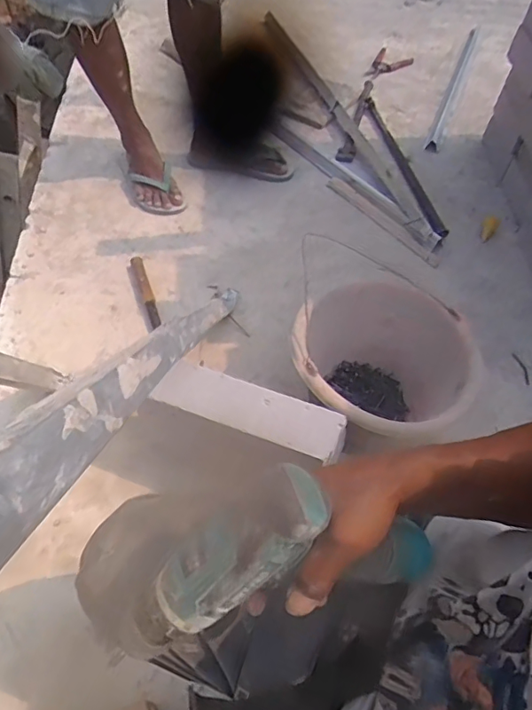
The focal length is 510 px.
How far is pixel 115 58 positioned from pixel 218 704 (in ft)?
3.908

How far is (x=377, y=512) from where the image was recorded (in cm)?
32.9

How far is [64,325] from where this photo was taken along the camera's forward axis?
1.023 metres

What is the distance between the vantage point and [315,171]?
1.347m

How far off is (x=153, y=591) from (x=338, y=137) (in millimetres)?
1378

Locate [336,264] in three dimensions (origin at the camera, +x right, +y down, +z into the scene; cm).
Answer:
(14.9, -19.0, 107.6)

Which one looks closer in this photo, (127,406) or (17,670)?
(127,406)

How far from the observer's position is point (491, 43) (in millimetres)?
1944

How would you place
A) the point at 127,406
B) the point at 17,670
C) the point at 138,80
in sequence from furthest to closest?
the point at 138,80 > the point at 17,670 > the point at 127,406

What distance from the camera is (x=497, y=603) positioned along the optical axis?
0.330m

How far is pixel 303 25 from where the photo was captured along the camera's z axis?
1991mm

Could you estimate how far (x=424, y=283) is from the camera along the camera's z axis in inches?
44.48

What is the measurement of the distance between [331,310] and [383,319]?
9.2 centimetres

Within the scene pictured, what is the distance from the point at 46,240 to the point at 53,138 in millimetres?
422

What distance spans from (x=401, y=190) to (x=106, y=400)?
115.0 cm

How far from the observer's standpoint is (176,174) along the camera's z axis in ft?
4.156

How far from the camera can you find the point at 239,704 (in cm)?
40.9

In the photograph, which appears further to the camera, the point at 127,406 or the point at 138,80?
the point at 138,80

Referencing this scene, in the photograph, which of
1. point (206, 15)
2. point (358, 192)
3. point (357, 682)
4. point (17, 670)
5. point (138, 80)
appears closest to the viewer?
point (357, 682)

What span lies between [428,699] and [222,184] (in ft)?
3.855

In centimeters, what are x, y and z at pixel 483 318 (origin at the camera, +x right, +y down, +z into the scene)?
(47.8, -8.1, 111.7)

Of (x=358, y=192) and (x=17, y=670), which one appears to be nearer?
(x=17, y=670)

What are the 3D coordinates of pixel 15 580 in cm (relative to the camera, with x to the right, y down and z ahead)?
(-36.3, 32.7, 73.7)
